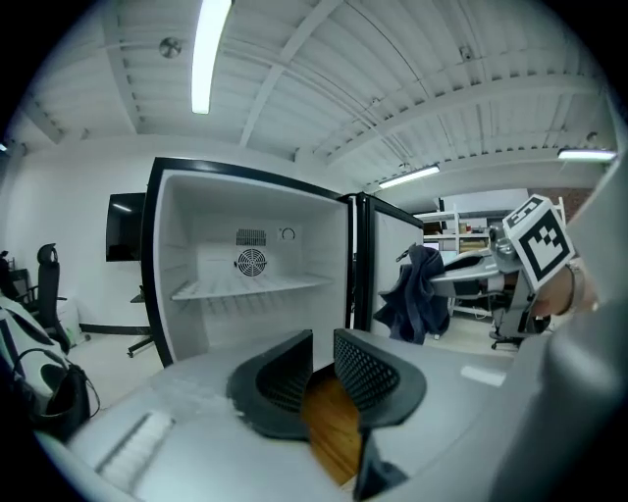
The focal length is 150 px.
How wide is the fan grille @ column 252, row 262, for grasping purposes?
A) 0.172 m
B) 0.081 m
B) 0.081 m

